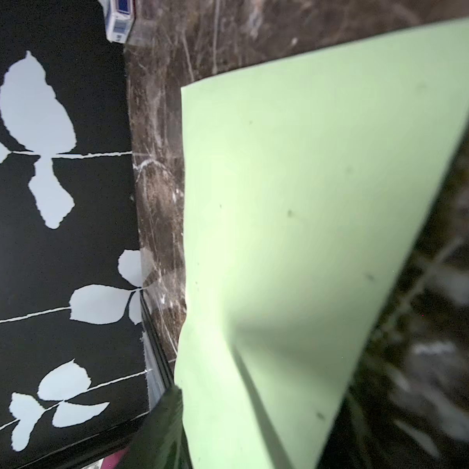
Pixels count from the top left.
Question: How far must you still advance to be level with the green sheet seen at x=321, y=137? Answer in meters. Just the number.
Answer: 0.009

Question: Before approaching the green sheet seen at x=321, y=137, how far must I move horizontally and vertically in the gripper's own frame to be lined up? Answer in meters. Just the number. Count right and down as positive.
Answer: [0.022, -0.080]

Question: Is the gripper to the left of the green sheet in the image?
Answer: yes

